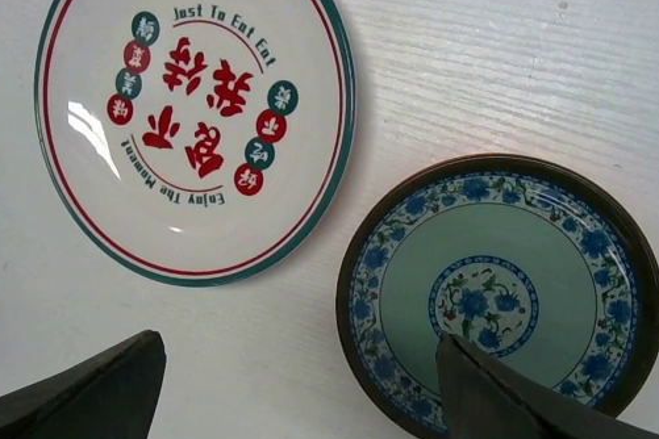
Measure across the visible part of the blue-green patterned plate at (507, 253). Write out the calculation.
True span ≈ 14.9 cm
Edges: (339, 325), (655, 263)
Span in the image = sqrt((655 - 339)^2 + (325 - 263)^2) = 322 px
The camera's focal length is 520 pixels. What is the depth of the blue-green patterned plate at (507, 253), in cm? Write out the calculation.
Distance from the camera = focal length * true span / span in the image = 520 * 14.9 / 322 = 24.1 cm
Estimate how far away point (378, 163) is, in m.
0.276
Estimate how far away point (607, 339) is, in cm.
24.1
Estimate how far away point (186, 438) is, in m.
0.354
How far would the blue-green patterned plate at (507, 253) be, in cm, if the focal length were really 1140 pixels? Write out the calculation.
Distance from the camera = focal length * true span / span in the image = 1140 * 14.9 / 322 = 52.8 cm
